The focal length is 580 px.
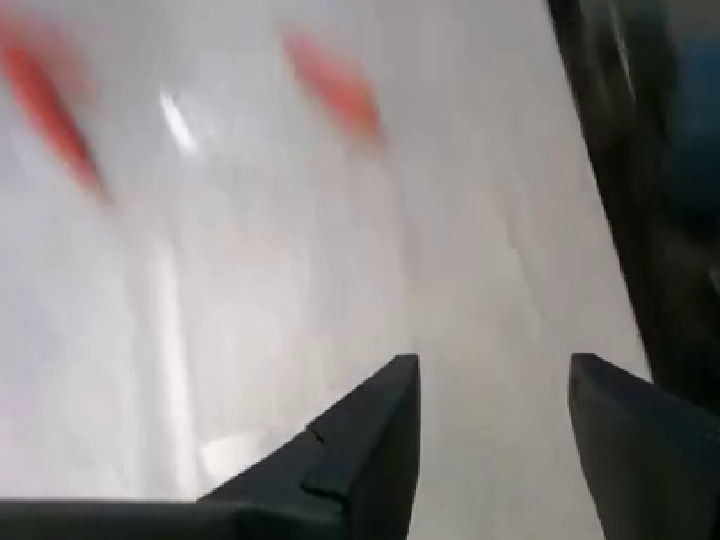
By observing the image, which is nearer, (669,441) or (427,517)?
(669,441)

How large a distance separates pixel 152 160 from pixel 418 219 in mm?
117

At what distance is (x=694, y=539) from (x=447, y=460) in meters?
0.180

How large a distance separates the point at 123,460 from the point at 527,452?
16.0cm

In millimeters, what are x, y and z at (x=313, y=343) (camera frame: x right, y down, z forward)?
(-18, 31, 244)

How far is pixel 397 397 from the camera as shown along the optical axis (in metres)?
0.083

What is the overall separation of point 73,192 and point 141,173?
28mm

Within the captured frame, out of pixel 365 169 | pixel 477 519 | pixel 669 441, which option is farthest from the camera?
pixel 365 169

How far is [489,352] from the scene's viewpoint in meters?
0.243

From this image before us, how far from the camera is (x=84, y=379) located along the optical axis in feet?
0.787

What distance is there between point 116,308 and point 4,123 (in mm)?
95

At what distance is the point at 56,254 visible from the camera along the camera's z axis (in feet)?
0.829

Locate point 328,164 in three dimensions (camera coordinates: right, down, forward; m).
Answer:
(-0.013, -0.047, 0.264)

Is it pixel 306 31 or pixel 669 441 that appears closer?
pixel 669 441

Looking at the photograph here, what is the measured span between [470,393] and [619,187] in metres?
0.123

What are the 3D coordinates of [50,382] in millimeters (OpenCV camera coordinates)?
(-118, 44, 240)

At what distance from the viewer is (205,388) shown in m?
0.239

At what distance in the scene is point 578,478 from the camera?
22.9 cm

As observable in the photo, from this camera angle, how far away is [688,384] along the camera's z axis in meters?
0.248

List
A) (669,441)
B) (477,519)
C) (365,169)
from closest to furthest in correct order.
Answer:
(669,441) → (477,519) → (365,169)

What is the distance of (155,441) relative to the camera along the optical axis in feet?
0.768

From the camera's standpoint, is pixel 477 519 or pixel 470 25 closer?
pixel 477 519

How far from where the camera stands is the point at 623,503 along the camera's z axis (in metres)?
0.077
